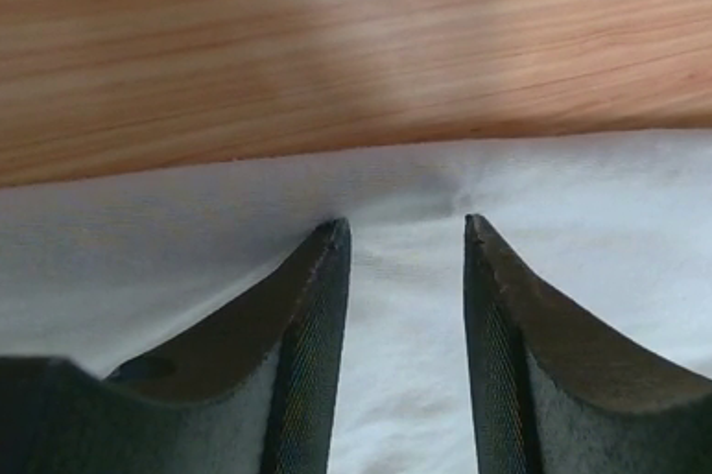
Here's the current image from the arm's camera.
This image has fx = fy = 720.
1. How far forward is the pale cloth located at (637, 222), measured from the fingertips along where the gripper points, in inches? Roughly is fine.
1 in
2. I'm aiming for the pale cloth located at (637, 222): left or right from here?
right
